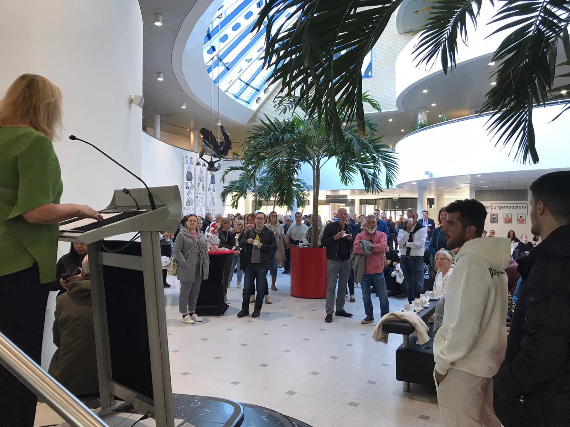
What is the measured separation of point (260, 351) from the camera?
495 cm

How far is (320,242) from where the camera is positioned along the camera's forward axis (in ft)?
26.4

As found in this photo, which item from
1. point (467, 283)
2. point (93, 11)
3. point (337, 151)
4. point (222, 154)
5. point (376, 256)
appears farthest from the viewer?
point (222, 154)

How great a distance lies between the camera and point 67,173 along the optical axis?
4035 millimetres

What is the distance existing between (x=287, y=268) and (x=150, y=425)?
384 inches

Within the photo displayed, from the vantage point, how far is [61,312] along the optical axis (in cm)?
312

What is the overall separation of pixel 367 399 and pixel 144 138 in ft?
44.2

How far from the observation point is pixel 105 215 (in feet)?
6.47

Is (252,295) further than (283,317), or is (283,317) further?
(252,295)

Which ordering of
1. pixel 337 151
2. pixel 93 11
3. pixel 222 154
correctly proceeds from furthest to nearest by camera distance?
pixel 222 154 → pixel 337 151 → pixel 93 11

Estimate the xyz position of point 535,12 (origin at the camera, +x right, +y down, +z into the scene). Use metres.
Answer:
(1.68, -1.35, 2.84)

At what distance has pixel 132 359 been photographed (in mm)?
2182

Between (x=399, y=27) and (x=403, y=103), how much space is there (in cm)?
465

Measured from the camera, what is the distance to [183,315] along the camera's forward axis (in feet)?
21.0

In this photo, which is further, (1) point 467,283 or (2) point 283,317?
(2) point 283,317

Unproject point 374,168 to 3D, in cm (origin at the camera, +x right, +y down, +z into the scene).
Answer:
(168, -84, 800)

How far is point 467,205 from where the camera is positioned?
2186 mm

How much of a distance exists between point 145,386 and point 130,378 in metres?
0.17

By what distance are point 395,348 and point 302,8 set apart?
4.16 m

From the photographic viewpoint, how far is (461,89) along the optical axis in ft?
51.9

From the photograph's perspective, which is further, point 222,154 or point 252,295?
point 222,154

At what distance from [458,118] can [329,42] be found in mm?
12140

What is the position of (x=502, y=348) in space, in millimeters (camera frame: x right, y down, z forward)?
(1058, 656, 2061)
